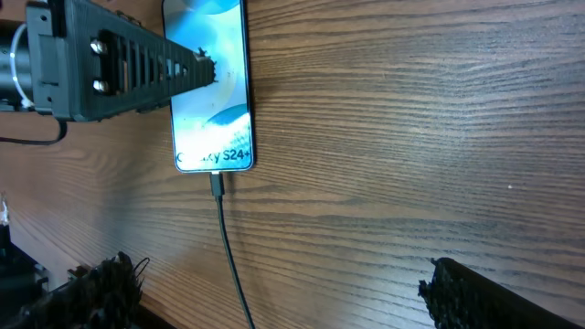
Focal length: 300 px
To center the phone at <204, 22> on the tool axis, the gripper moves 7.9 cm to the left and 7.6 cm up.
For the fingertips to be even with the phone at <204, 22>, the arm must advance 22.2 cm.
